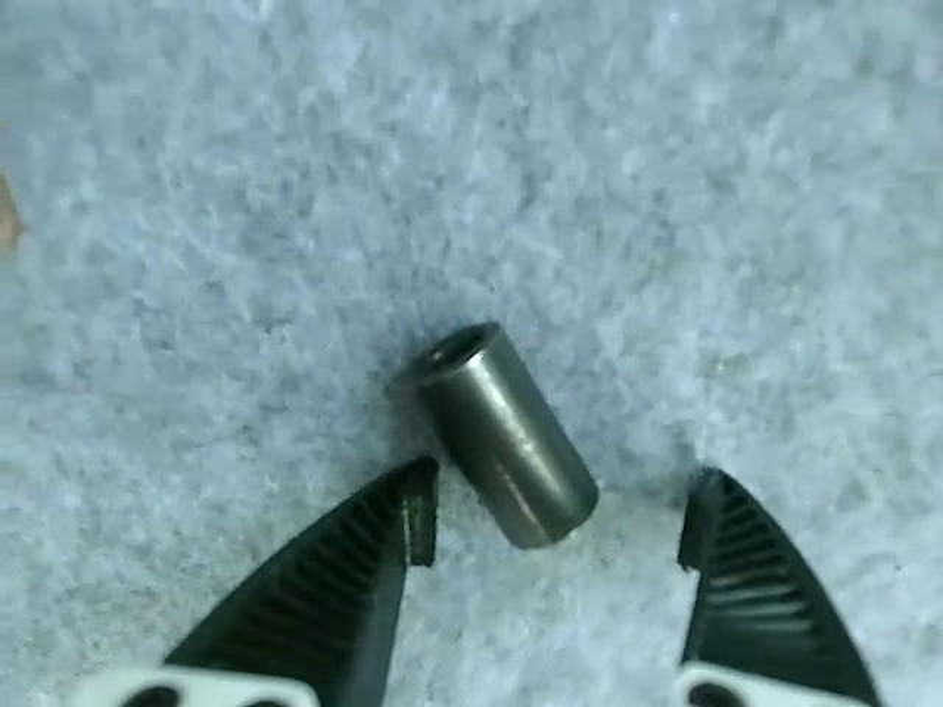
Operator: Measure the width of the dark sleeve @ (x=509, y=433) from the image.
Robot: About 1.7 centimeters
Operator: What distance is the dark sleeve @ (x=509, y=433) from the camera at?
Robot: About 9.9 centimeters
